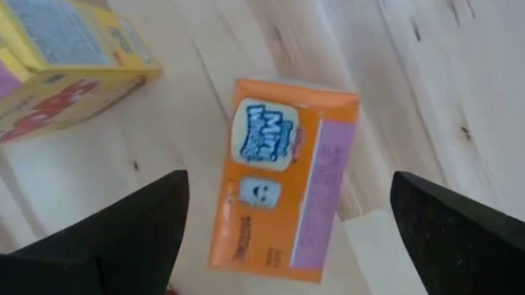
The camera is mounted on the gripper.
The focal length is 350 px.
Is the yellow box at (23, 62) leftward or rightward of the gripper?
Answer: Left for the yellow box at (23, 62).
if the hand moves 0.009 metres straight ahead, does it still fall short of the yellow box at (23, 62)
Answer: yes
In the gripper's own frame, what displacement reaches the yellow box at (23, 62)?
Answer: Shift 0.091 metres to the left, 0.035 metres up and 0.021 metres forward.
